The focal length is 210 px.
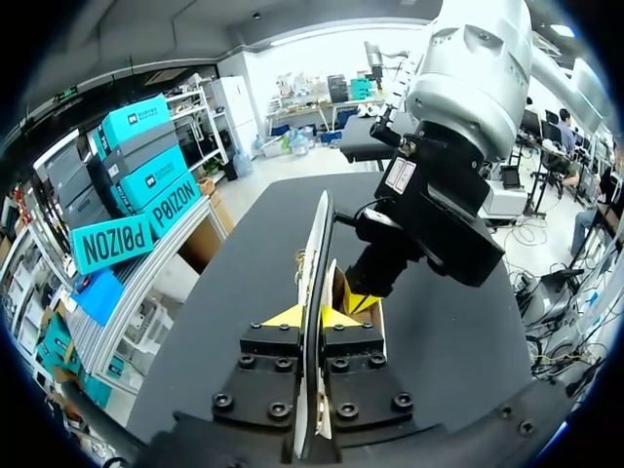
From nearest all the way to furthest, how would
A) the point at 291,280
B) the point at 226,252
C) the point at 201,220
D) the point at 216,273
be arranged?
the point at 291,280 → the point at 216,273 → the point at 226,252 → the point at 201,220

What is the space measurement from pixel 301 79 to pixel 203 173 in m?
2.921

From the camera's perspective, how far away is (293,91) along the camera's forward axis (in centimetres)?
386.7

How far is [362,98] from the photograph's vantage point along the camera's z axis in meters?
3.534

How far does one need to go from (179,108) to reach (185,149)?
0.730 meters

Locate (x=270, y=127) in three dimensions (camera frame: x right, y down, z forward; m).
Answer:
(-0.934, -2.403, 4.212)

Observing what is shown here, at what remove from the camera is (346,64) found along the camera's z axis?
3.225 m

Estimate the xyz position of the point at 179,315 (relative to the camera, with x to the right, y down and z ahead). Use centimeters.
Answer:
(-30.5, 19.2, 37.9)

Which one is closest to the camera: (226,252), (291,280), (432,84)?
(432,84)

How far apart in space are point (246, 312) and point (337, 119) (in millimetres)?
4372

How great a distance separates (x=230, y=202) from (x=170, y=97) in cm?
209.6

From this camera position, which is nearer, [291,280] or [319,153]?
[291,280]

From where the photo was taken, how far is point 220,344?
0.313m

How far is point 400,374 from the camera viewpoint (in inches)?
8.67

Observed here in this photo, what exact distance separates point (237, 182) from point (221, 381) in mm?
3451

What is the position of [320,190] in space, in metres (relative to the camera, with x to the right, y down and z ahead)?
(0.029, -0.142, 0.688)

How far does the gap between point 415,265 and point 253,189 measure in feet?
9.272

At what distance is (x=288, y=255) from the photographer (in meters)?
0.469

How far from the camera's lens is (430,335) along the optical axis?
252 mm

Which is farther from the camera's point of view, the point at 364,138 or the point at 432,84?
the point at 364,138

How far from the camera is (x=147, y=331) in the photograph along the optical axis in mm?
707

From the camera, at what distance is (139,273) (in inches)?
21.75

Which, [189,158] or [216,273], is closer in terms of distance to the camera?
[216,273]
